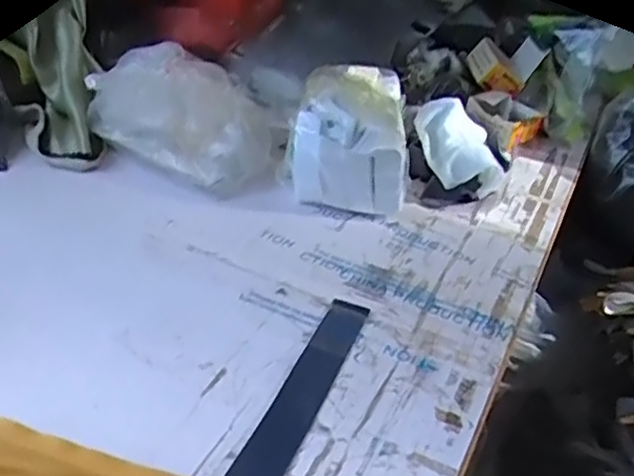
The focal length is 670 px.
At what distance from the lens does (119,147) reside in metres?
0.834

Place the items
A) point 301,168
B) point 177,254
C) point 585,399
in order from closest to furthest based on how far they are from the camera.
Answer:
point 177,254, point 301,168, point 585,399

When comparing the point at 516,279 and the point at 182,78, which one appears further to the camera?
the point at 182,78

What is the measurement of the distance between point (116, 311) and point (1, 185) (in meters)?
0.265

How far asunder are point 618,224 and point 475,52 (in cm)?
35.6

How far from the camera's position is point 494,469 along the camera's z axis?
82.1cm

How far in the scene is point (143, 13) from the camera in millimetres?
957

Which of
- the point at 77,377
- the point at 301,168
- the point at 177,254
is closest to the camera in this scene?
the point at 77,377

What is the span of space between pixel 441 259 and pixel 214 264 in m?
0.248

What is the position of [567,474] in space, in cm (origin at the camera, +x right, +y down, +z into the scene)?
(29.8, 28.2, 80.3)

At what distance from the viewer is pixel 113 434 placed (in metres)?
0.548

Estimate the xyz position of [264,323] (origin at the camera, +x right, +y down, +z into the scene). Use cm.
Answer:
(-5.0, 8.1, 64.1)

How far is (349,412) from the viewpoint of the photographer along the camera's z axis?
560mm

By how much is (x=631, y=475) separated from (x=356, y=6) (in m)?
0.753

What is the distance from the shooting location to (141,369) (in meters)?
0.585

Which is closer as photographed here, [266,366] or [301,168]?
[266,366]

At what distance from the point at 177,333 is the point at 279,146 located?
32.4cm

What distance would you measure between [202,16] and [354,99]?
359 millimetres

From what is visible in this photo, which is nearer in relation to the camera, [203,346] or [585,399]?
[203,346]

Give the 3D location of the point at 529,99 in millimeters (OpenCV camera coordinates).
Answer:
(335, -219, 1060)

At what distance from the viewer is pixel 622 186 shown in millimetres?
908

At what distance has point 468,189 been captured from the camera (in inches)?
32.82

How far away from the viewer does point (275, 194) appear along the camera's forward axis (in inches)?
31.38
